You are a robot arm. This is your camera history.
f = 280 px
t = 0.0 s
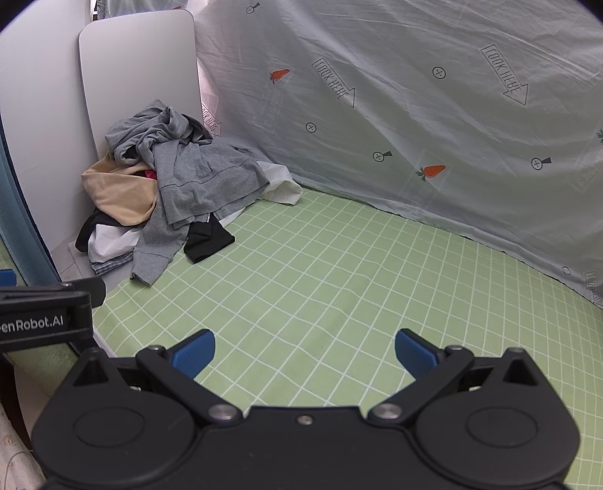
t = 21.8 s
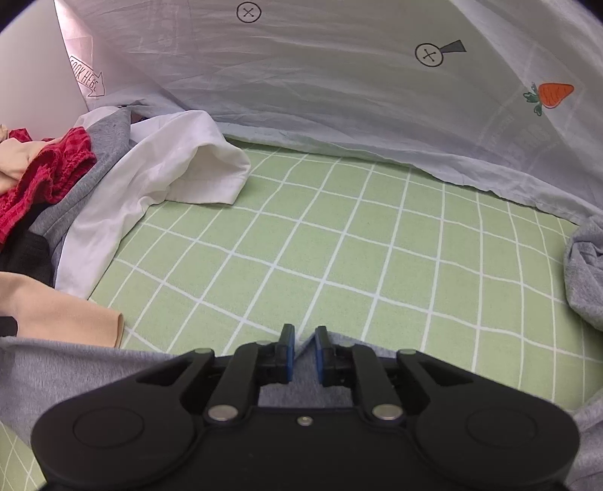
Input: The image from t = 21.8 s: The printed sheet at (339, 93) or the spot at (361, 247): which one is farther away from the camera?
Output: printed sheet at (339, 93)
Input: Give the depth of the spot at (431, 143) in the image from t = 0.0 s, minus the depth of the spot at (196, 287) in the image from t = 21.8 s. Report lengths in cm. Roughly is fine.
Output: 36
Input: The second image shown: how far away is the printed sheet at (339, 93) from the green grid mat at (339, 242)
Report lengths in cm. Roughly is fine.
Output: 17
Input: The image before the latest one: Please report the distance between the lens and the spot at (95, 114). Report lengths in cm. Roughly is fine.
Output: 50
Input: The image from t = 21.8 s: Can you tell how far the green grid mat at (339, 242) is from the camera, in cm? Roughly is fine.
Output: 21
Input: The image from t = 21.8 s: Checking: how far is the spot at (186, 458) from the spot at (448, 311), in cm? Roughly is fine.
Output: 18
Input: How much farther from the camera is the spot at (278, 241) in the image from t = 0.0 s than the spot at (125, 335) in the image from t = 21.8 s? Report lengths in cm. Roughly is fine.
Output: 41
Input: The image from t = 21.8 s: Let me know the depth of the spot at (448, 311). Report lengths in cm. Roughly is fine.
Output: 17
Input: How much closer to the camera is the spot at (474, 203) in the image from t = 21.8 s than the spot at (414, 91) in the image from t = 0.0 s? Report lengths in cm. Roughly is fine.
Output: 27
